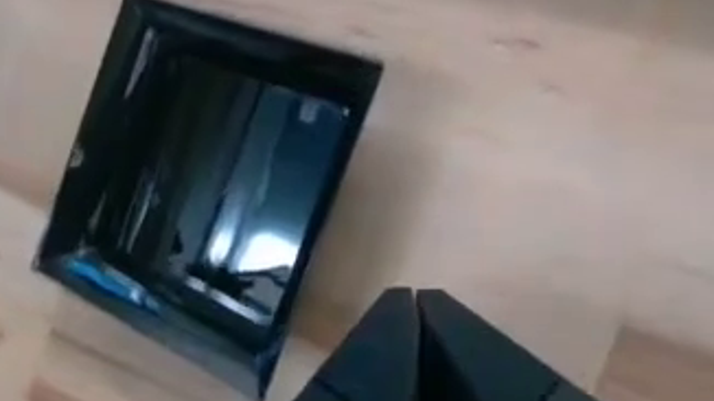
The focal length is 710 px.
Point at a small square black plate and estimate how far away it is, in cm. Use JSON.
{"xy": [226, 104], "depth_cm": 14.3}
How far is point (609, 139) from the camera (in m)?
0.117
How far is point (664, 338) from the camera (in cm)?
11.0
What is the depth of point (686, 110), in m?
0.112
